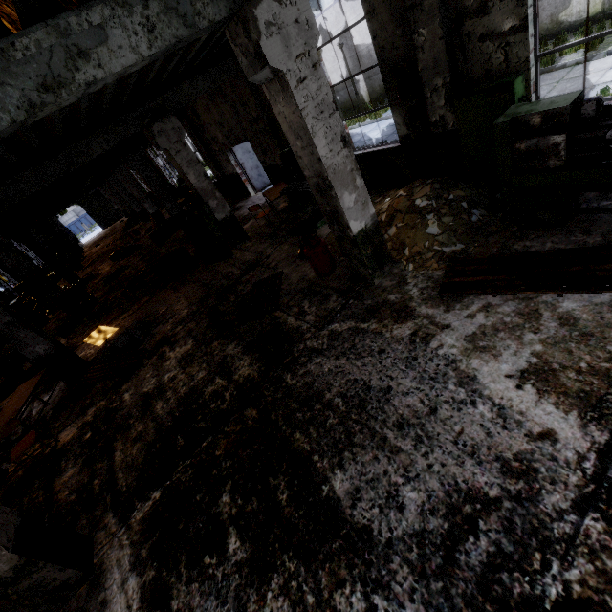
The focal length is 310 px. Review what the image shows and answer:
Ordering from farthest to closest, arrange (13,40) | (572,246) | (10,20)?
(572,246), (10,20), (13,40)

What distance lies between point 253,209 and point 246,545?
8144mm

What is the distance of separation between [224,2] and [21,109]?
2162 millimetres

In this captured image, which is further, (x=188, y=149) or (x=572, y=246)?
(x=188, y=149)

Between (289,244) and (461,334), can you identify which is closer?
(461,334)

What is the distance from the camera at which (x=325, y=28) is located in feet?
55.7

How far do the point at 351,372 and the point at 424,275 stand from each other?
203 centimetres

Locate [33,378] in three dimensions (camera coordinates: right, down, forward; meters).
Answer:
(-6.61, 1.75, 7.43)

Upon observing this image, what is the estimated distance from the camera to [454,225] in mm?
5148

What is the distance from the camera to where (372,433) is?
3410mm

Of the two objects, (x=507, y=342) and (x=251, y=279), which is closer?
(x=507, y=342)

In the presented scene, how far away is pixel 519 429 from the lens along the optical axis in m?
2.80

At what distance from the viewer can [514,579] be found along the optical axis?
7.09 ft

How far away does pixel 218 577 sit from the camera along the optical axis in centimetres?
306

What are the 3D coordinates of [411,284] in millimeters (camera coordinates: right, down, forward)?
(1691, -344, 4898)

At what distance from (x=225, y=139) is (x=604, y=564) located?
14548mm

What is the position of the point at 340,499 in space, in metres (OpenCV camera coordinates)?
(0.35, 1.94, 3.06)

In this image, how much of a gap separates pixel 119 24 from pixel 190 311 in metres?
6.20

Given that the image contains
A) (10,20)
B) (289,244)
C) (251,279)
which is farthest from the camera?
(289,244)

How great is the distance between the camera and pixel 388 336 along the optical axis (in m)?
4.33

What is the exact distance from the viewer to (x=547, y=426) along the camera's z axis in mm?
2721

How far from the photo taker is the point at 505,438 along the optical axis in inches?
110

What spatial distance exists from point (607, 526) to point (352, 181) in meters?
4.31
